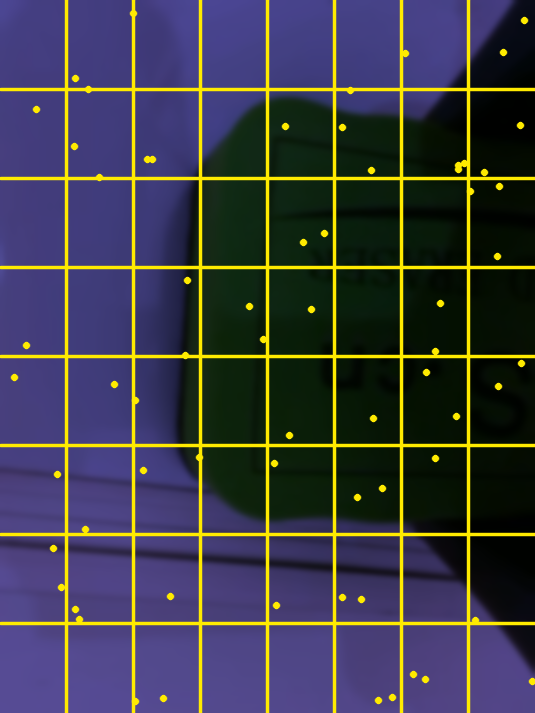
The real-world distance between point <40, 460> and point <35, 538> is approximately 1.2 centimetres.
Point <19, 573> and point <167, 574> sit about 2.4 centimetres from each other.
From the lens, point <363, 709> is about 13.0 centimetres away.
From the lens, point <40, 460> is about 11.0 centimetres away.
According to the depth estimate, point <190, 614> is 11.9 centimetres from the camera.
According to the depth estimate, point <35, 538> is 11.0 centimetres from the camera.
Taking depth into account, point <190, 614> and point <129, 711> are 1.8 centimetres apart.
